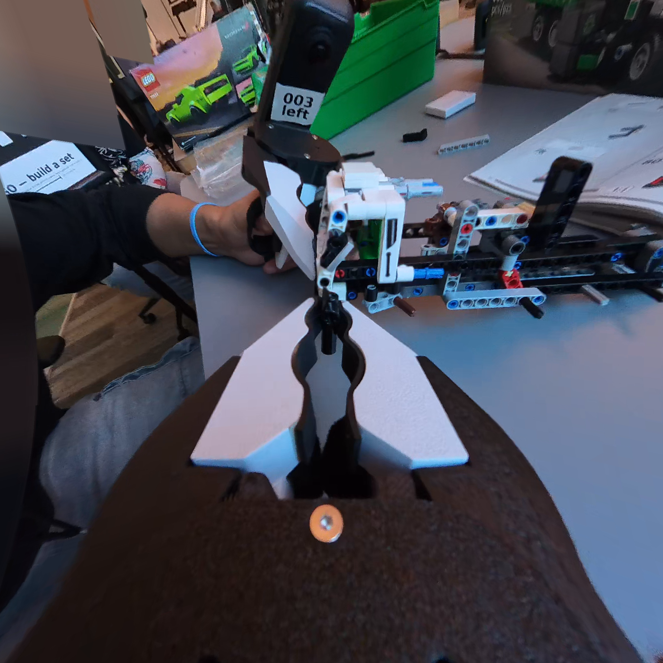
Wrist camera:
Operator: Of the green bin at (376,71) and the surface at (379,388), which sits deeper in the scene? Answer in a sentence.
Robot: Out of the green bin at (376,71) and the surface at (379,388), the one further from the camera is the green bin at (376,71).
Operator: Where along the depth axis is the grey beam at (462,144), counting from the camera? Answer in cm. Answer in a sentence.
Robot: The grey beam at (462,144) lies at roughly 33.0 cm from the camera.
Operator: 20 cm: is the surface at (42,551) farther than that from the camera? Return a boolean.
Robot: true
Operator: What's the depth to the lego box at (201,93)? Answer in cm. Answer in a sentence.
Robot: The lego box at (201,93) appears at a camera distance of 57.6 cm.
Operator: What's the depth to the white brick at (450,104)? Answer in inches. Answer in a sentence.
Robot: In camera coordinates, the white brick at (450,104) has a depth of 15.4 in.
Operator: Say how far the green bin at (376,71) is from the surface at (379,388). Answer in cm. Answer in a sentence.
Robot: The real-world distance between the green bin at (376,71) and the surface at (379,388) is approximately 57.0 cm.
